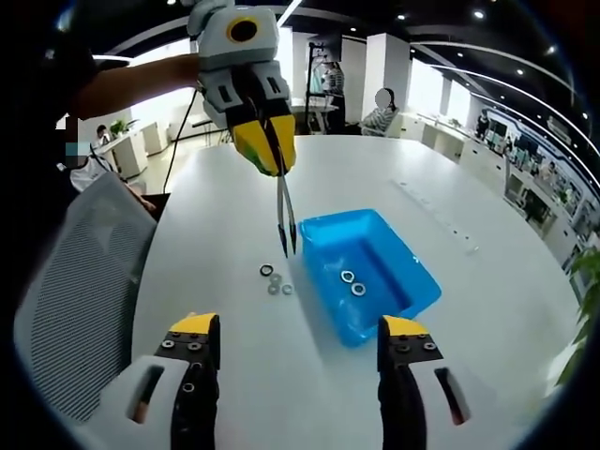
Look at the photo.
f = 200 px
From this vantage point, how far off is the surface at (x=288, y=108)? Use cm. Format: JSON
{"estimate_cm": 14.5}
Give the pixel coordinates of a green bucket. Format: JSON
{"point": null}
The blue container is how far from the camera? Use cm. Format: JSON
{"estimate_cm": 23.1}
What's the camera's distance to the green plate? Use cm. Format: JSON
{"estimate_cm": null}
